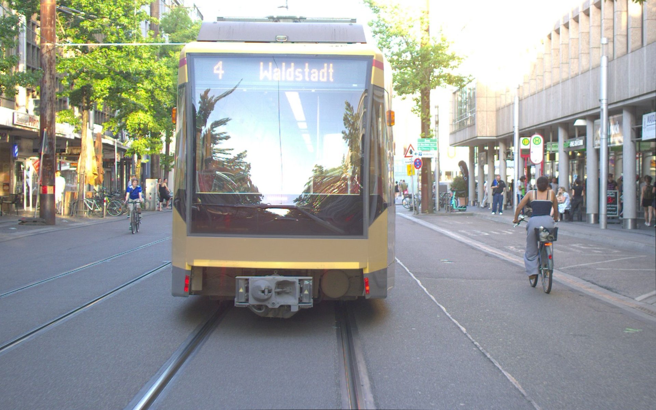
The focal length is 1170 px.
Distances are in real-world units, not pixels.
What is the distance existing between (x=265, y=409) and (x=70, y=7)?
109 feet

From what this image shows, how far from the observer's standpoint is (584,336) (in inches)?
484

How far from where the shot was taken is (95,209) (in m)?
46.3

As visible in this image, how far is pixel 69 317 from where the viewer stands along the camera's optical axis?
13.3m

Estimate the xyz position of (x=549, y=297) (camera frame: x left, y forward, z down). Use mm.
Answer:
(-3153, 16494, 1349)

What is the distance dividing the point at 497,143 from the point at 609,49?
29415 mm

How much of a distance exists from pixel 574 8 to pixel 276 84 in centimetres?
3478

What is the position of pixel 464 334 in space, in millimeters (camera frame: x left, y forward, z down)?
(-1418, 11985, 1360)

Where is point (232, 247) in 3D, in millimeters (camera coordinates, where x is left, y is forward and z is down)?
(910, 11423, 454)

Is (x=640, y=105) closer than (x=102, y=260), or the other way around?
(x=102, y=260)

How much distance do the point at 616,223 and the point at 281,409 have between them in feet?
99.3

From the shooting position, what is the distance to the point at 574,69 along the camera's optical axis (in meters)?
44.8

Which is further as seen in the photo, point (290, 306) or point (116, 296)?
point (116, 296)

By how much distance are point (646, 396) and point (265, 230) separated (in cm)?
413

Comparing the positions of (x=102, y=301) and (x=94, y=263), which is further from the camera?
(x=94, y=263)

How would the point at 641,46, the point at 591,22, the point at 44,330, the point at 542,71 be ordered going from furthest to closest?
the point at 542,71, the point at 591,22, the point at 641,46, the point at 44,330

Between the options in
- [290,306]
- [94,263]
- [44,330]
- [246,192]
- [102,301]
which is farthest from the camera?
[94,263]

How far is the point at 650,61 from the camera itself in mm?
33911

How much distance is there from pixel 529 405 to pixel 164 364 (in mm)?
3168

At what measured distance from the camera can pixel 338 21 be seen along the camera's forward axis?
45.6 ft

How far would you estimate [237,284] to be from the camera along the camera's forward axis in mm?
12366

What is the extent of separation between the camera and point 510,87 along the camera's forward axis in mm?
61807

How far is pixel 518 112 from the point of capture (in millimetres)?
58183
